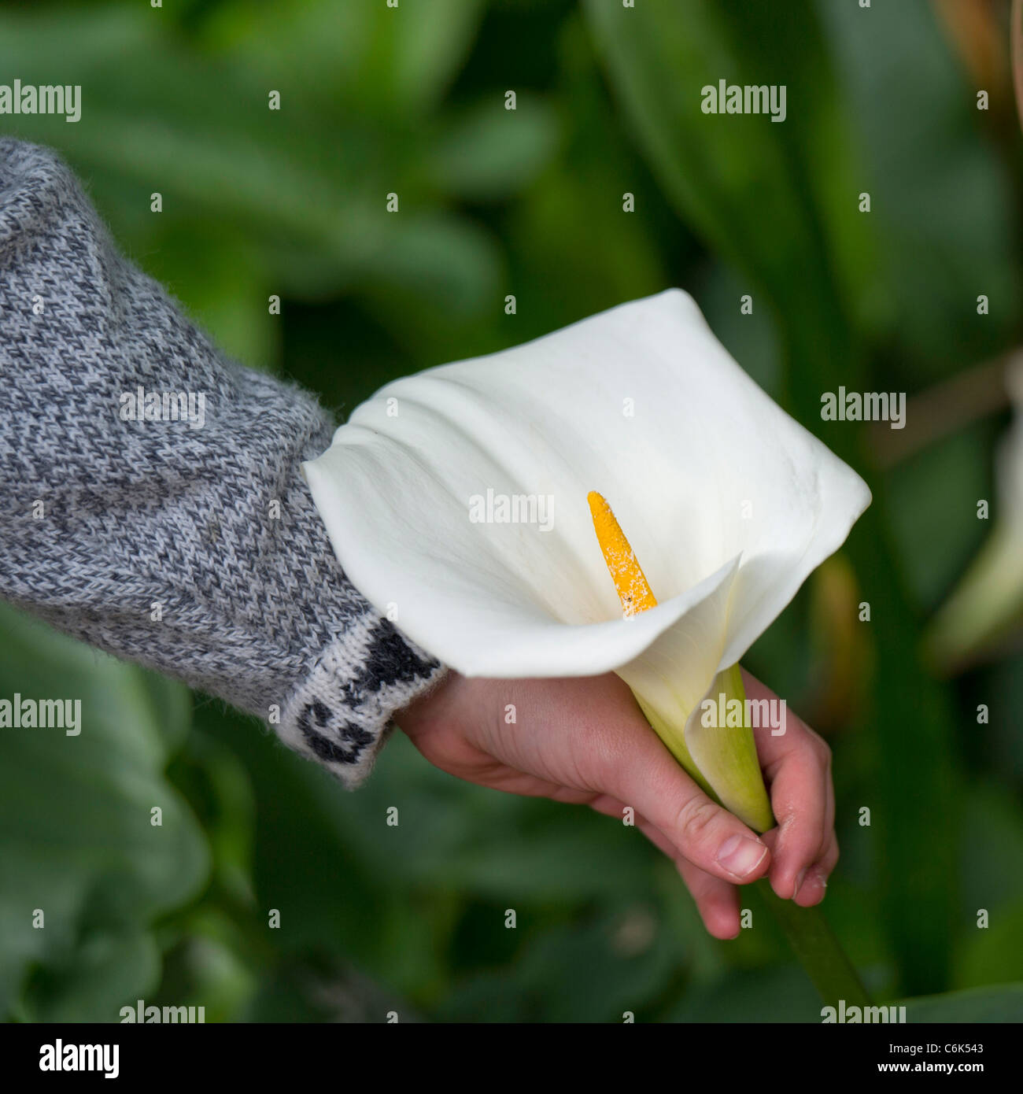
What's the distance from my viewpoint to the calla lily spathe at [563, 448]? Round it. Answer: About 48 centimetres.
